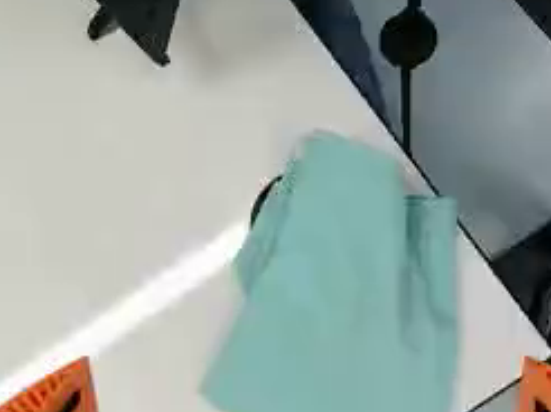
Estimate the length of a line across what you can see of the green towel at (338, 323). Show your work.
Real size ~ 16.0 cm
Endpoints: (247, 300), (455, 354)
Size in the image = sqrt((455 - 247)**2 + (354 - 300)**2) = 215 px
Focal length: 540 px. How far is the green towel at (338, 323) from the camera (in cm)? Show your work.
Distance from the camera = focal length * real size / size in the image = 540 * 16.0 / 215 = 40.2 cm
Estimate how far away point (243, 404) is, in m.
0.408
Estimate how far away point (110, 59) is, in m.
0.455
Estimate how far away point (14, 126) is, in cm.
46.0
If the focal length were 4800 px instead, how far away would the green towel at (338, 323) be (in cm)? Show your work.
Distance from the camera = focal length * real size / size in the image = 4800 * 16.0 / 215 = 357.2 cm
